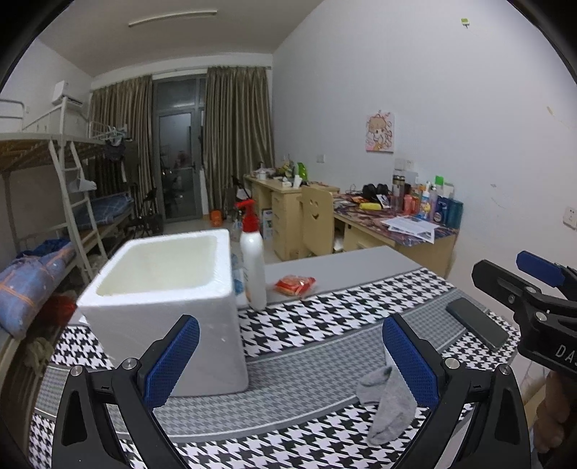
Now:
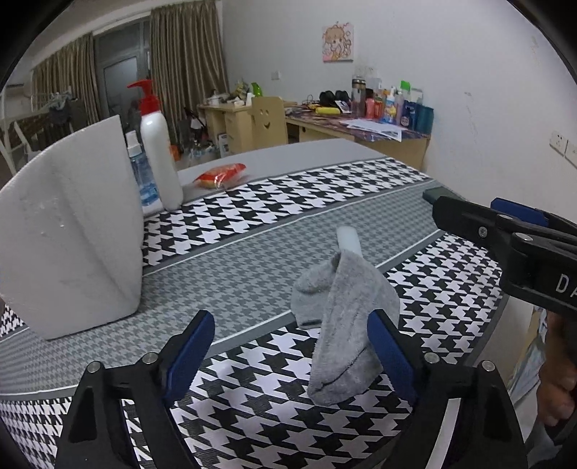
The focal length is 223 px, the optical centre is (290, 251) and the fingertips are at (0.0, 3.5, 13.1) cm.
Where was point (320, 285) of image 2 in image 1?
[375, 382]
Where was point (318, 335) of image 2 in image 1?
[373, 409]
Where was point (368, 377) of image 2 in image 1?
[398, 431]
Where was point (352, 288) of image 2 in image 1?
[395, 385]
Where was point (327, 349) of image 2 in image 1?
[381, 415]
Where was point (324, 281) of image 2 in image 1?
[378, 379]
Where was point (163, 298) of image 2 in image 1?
[267, 382]
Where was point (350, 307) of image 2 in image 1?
[393, 395]
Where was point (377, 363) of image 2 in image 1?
[404, 423]
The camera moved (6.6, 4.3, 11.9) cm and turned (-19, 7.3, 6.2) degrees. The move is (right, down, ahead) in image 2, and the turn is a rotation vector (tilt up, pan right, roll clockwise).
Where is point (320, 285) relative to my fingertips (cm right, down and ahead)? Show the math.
Same point in image 1: (375, 382)
Lens distortion: too large to triangulate
Depth by eye: about 16.7 cm
Right of the camera = (x - centre x) * depth / focal length = (320 - 290) * 16.7 / 223 = 2.2 cm
Down from the camera = (y - centre y) * depth / focal length = (285 - 251) * 16.7 / 223 = 2.5 cm
Offset = (right, down, depth) - fingertips = (2.2, 2.5, 16.7) - (0.0, 3.5, 13.1) = (2.2, -1.0, 3.6) cm
Would closing now pinch that exact spot? no
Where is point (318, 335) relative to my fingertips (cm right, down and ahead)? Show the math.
Same point in image 1: (373, 409)
Lens distortion: too large to triangulate
Depth by eye: about 15.6 cm
Right of the camera: about 2.1 cm
Down from the camera: about 6.3 cm
Offset = (right, down, depth) - fingertips = (2.1, 6.3, 15.6) - (0.0, 3.5, 13.1) = (2.1, 2.8, 2.5) cm
Would closing now pinch that exact spot? no
